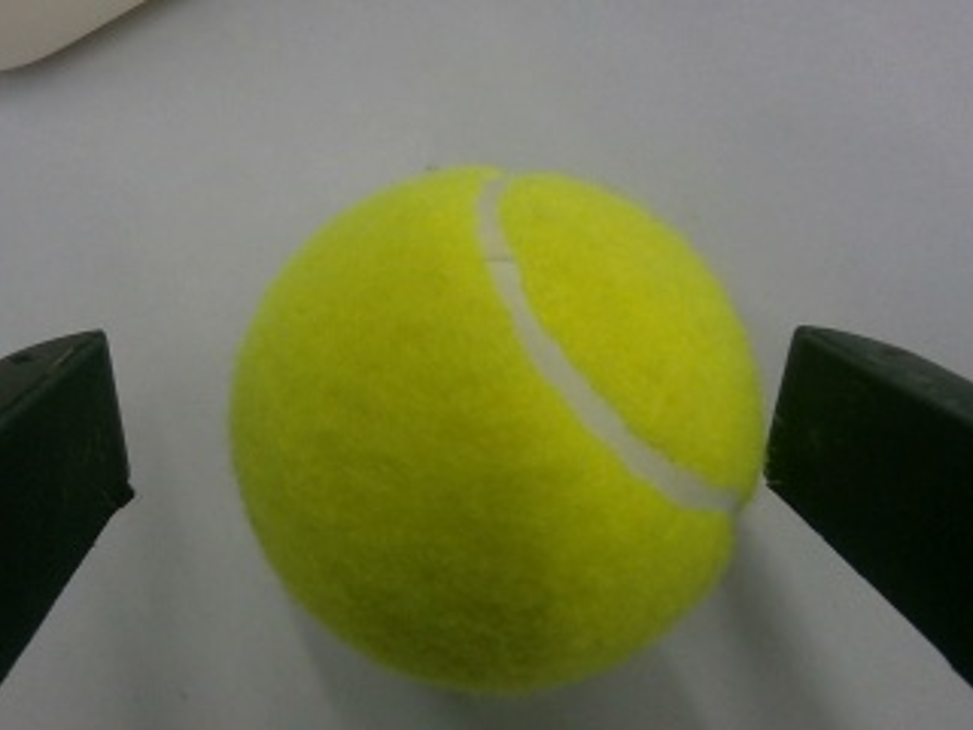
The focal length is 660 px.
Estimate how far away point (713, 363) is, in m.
0.065
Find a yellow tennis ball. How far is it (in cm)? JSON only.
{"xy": [500, 448], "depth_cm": 6.0}
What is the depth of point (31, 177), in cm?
14.5
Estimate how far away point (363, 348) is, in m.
0.065
